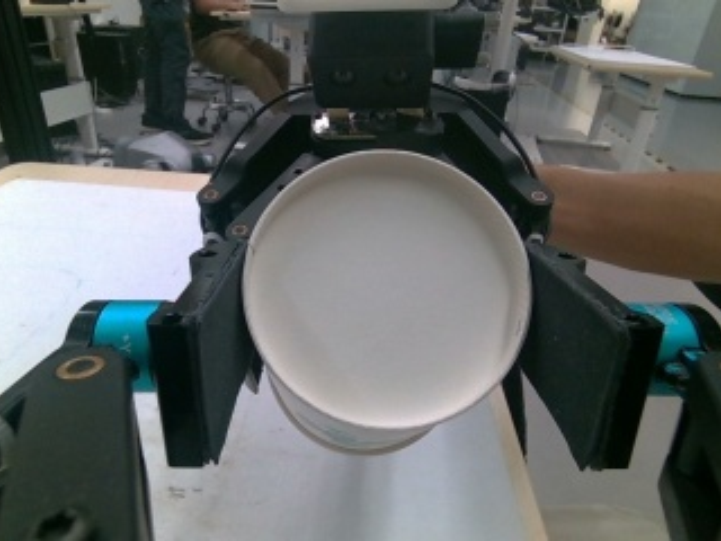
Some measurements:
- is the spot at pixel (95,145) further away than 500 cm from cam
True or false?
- False.
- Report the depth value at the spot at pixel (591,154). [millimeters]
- Roughly 3174 mm.
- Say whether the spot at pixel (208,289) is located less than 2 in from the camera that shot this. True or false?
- False.
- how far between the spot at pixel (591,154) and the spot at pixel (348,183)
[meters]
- Roughly 3.484 m.
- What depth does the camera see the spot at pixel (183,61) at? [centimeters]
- Roughly 252.4 cm.
